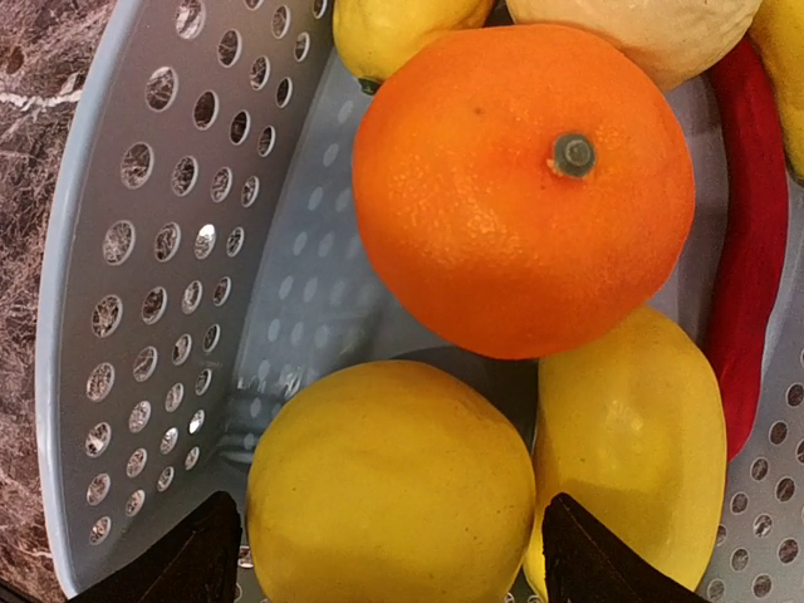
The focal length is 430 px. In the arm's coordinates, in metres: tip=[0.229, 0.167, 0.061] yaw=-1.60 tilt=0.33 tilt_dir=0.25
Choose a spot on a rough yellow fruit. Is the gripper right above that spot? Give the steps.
Rough yellow fruit: at (673, 38)
Spot straight below the gripper: (392, 520)
Offset right in the image: about 0.061 m
Offset up in the image: about 0.110 m
Image right, in the arm's axes = (cos(yaw), sin(yaw)) = (cos(-1.60), sin(-1.60)) = (-0.029, -1.000)
Image up, in the arm's axes = (-sin(yaw), cos(yaw)) = (1.000, -0.029)
Move = offset right * image right + offset up * image up = 0.061 * (-0.029, -1.000) + 0.110 * (1.000, -0.029) = (0.108, -0.064) m
Goal = tip + move = (0.229, 0.167) + (0.108, -0.064) = (0.337, 0.103) m
Length of the move = sqrt(0.108^2 + (-0.064)^2) = 0.126 m
Lined up (within 0.02 m)? 0.126 >= 0.02, so no
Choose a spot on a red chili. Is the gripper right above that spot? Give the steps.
Red chili: at (751, 260)
Spot straight below the gripper: (392, 520)
Offset right in the image: about 0.111 m
Offset up in the image: about 0.063 m
Image right, in the arm's axes = (cos(yaw), sin(yaw)) = (cos(-1.60), sin(-1.60)) = (-0.029, -1.000)
Image up, in the arm's axes = (-sin(yaw), cos(yaw)) = (1.000, -0.029)
Move = offset right * image right + offset up * image up = 0.111 * (-0.029, -1.000) + 0.063 * (1.000, -0.029) = (0.060, -0.113) m
Goal = tip + move = (0.229, 0.167) + (0.060, -0.113) = (0.289, 0.054) m
Length of the move = sqrt(0.060^2 + (-0.113)^2) = 0.128 m
Lined up (within 0.02 m)? 0.128 >= 0.02, so no
